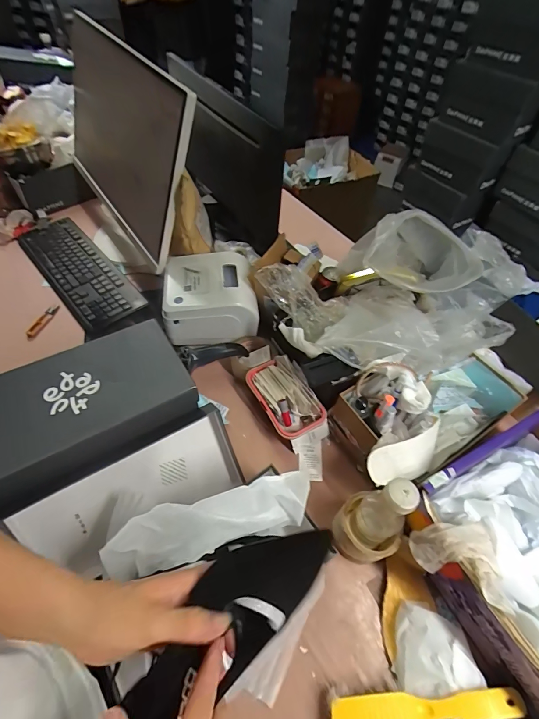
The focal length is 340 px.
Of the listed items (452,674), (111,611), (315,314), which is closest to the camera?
(111,611)

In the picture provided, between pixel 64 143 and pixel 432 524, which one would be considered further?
pixel 64 143

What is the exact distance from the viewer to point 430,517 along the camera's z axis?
1.496 feet

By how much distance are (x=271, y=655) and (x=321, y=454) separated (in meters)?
0.30

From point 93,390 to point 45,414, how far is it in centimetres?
6.5

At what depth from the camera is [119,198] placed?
3.618 ft

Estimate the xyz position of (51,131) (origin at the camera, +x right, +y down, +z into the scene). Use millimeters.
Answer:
(-604, -631, 956)

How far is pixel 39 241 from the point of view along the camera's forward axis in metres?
0.87

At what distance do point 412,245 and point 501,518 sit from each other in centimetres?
45.2

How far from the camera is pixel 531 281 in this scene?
26.05 inches

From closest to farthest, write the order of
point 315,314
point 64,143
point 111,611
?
point 111,611 → point 315,314 → point 64,143

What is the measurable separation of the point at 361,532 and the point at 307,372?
0.846 ft

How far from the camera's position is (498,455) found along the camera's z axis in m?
0.54

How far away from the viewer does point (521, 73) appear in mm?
586

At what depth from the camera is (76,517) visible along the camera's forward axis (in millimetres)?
488

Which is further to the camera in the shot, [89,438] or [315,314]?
[315,314]

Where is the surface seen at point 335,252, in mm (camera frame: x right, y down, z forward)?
(213, -346, 1113)

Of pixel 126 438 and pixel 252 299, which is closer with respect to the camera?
pixel 126 438

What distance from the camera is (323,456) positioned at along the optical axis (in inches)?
25.28

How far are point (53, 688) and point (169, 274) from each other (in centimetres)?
63.7

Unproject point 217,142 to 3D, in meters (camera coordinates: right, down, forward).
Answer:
(-0.111, -0.462, 0.735)

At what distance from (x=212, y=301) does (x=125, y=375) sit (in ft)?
0.81

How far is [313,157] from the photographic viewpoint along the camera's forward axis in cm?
191.8
